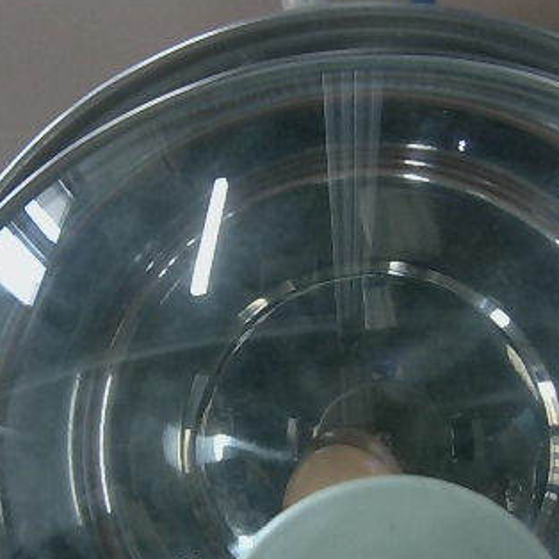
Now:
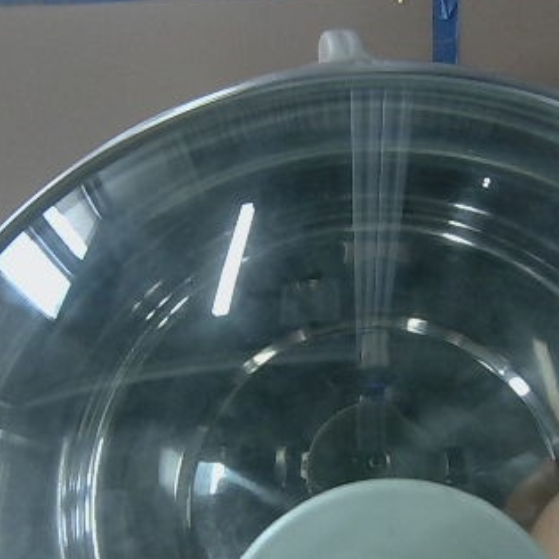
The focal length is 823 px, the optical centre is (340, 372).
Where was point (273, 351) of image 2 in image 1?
[266, 303]
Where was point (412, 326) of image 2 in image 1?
[394, 269]
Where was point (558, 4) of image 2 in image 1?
out of view
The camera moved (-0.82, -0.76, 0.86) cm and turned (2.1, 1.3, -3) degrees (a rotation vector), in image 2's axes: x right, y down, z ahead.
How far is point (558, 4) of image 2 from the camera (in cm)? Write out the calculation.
In image 1: out of view, so can't triangulate
Depth ≈ 31.1 cm
